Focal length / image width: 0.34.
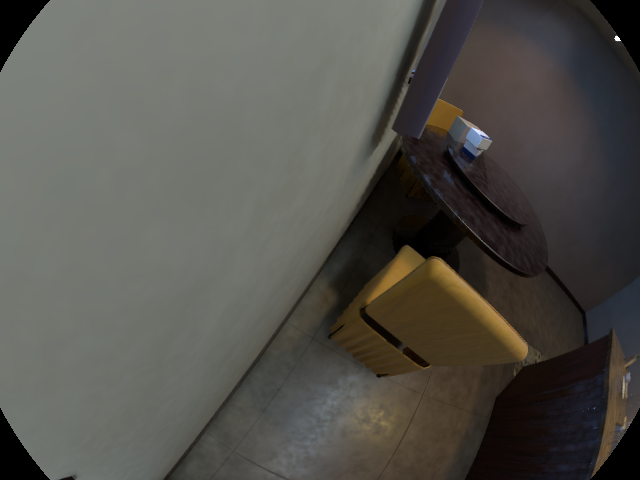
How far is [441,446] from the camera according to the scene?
30.83 inches

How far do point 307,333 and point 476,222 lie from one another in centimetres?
101.2

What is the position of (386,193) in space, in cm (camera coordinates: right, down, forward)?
(61.8, -43.2, 192.8)

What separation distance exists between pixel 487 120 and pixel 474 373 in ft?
7.485

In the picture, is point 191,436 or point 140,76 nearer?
point 140,76

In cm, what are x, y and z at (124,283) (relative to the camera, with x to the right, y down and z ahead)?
(-12.7, 2.8, 9.9)

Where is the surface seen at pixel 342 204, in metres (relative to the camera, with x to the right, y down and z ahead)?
(0.077, -0.122, 0.736)

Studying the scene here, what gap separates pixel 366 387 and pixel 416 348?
0.564 m

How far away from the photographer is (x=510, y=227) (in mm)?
820

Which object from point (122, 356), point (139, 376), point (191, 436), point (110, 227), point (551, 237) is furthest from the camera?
point (551, 237)

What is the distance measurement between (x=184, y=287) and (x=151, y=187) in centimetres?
10.9

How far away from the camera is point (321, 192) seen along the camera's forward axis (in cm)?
41.8

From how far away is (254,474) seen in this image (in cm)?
60.8

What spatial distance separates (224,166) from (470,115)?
8.051 feet

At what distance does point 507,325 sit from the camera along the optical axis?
1.095 feet

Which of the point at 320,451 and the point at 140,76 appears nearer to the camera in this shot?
the point at 140,76

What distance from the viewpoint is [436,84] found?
36.1 centimetres

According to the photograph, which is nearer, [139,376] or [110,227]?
[110,227]

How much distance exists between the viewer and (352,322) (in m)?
0.861

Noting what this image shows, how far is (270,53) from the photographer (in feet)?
0.346

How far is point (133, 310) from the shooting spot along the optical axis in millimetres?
114

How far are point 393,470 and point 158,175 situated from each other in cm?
158.3

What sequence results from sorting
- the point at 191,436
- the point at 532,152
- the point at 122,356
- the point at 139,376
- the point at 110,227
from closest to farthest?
the point at 110,227 → the point at 122,356 → the point at 139,376 → the point at 191,436 → the point at 532,152
